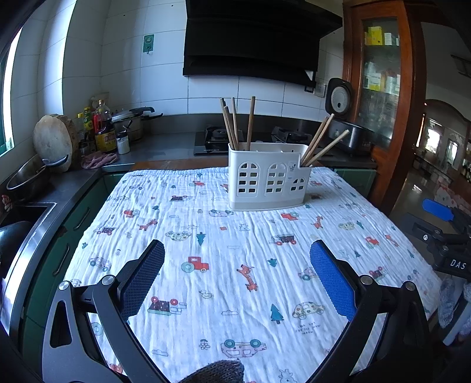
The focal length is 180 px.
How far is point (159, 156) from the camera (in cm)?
73.3
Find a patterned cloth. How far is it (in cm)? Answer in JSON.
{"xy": [238, 289], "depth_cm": 24.3}
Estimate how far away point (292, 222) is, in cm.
38.0
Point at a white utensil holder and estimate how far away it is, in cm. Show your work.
Position in the image: (267, 178)
Endpoints: (269, 209), (270, 142)
Apparent size = √((270 − 269)² + (209 − 142)²) = 67 px
Actual size ≈ 15.6 cm
Distance from the camera = focal length × actual size ÷ apparent size = 180 × 15.6 ÷ 67 = 41.9 cm
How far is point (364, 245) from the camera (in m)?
0.317
